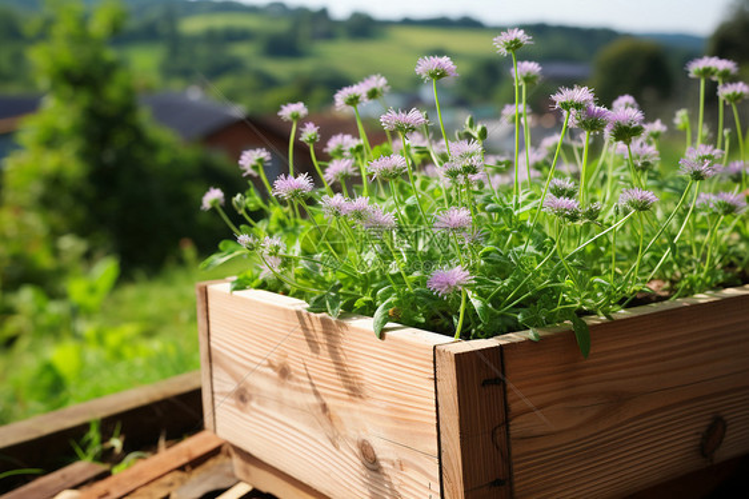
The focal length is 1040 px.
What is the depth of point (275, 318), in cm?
134.2
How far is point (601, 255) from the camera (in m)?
1.379
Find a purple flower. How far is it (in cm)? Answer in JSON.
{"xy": [435, 68], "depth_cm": 118.3}
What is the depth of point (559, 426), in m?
1.164
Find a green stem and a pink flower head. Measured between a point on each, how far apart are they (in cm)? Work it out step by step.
Green stem: pixel (440, 116), depth ≈ 123.3 cm
Pink flower head: pixel (403, 120), depth ≈ 117.1 cm
Offset across the image ≈ 4.8 cm
Depth offset = 123.3 - 117.1 = 6.2 cm
Straight-line distance = √(offset across the image² + depth offset²) = √(4.8² + 6.2²) = 7.8 cm
